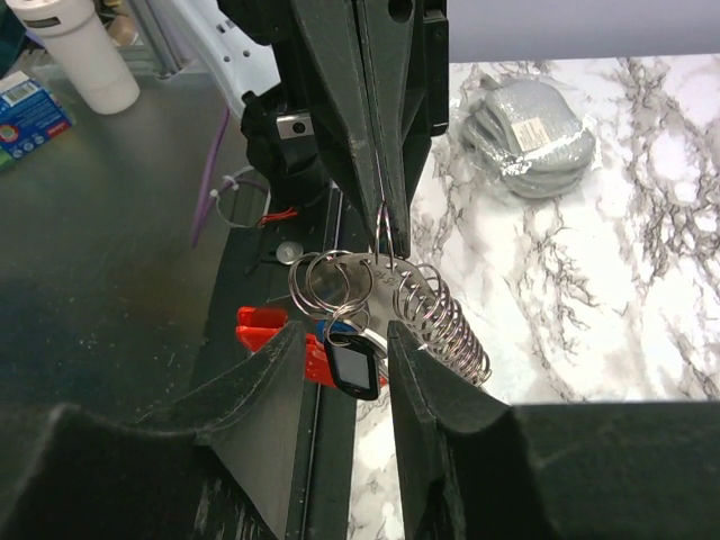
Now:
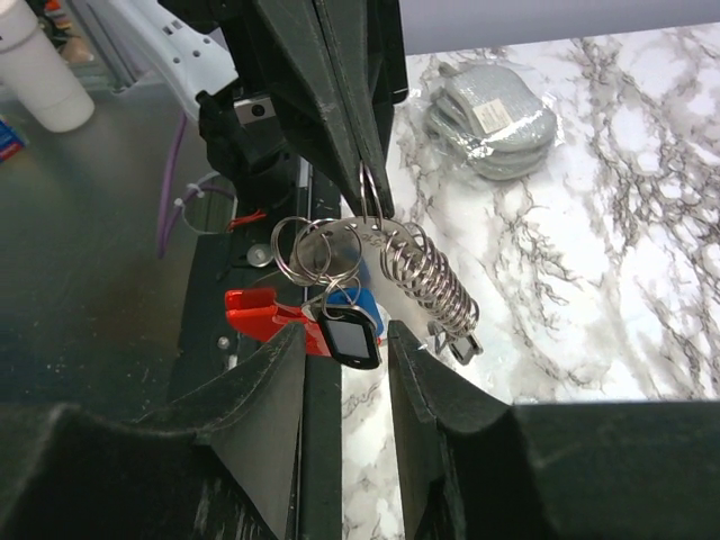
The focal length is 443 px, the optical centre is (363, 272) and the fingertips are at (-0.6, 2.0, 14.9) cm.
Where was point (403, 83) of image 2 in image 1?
[444, 117]
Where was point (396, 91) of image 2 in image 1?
[436, 125]
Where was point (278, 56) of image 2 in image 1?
[320, 86]
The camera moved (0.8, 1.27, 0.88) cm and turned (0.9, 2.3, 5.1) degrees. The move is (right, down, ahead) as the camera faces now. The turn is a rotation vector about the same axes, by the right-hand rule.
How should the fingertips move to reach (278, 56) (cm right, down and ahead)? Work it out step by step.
In image 1: (320, 86)
Lens distortion: small
Corrected for the turn = (320, 86) rotated by (-0.9, -2.3, -5.1) degrees = (286, 98)
Shift in y = 98 - 56 = 42 px
Pixels from centre = 98 - 272 = -174 px
Depth = (focal length * move down - pixels from centre * move ahead) / shift = (443 * 1.27 - (-174) * 0.88) / 42 = (562.61 - (-153.12)) / 42 = 715.73 / 42 = 17.0 cm
Right of the camera = (x - centre x) * depth / focal length = (278 - 363) * 17.0 / 443 = -3.3 cm
Down from the camera = (y - centre y) * depth / focal length = (56 - 272) * 17.0 / 443 = -8.3 cm
From the fingertips = (right, down, depth) - fingertips = (-3.3, -8.3, 17.0) - (-0.6, 2.0, 14.9) = (-2.7, -10.3, 2.1) cm
Between the fingers? no
